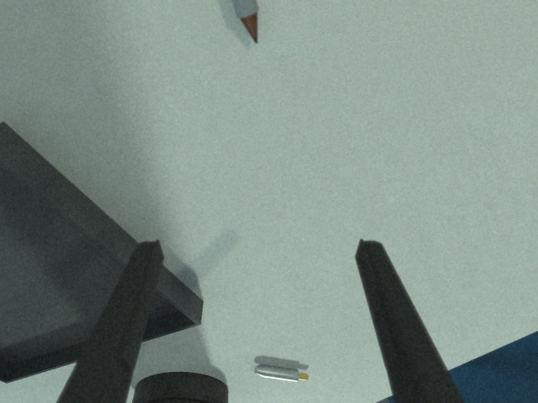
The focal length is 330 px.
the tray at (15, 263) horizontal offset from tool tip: Left by 5.5 inches
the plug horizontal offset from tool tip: Right by 0.7 inches
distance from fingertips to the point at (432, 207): 4.7 inches
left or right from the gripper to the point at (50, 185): Left
